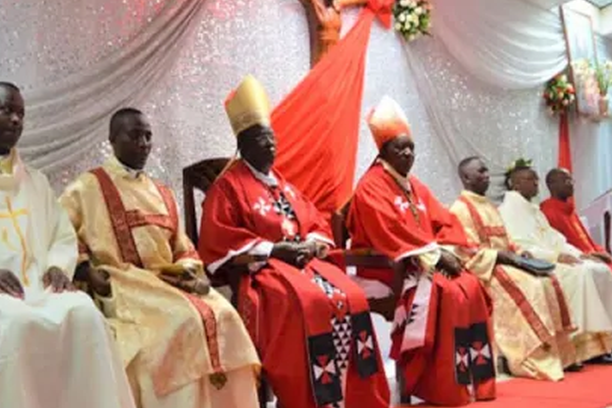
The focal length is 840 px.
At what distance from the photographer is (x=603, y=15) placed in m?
10.3

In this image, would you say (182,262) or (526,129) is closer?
(182,262)

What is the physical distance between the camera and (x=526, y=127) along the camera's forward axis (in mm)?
8710

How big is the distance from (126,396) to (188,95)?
258 cm

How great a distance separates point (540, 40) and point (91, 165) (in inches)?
220

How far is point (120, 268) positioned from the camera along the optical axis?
3602 mm

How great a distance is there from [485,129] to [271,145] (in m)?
4.25

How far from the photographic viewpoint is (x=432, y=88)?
7464 mm

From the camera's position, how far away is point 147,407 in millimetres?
3354

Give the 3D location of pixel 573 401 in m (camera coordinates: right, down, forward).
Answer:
(1.43, 1.06, 4.55)

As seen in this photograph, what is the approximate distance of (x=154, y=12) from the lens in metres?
5.04

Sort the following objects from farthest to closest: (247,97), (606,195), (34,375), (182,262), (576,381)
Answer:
(606,195), (576,381), (247,97), (182,262), (34,375)

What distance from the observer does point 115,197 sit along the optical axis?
3731mm

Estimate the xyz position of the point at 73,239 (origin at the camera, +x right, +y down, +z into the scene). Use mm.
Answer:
(-963, 147, 3426)

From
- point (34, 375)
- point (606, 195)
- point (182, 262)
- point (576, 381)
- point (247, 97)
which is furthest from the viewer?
point (606, 195)

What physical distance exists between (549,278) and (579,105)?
4.10 metres

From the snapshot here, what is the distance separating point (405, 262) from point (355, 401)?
98 centimetres

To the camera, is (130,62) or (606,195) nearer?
(130,62)

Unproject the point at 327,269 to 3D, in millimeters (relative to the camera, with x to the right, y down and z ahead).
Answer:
(109, 342, 4361)

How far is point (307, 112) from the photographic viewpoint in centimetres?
569

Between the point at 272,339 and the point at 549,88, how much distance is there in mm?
6034

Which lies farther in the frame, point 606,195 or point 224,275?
point 606,195

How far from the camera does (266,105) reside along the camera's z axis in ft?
14.7
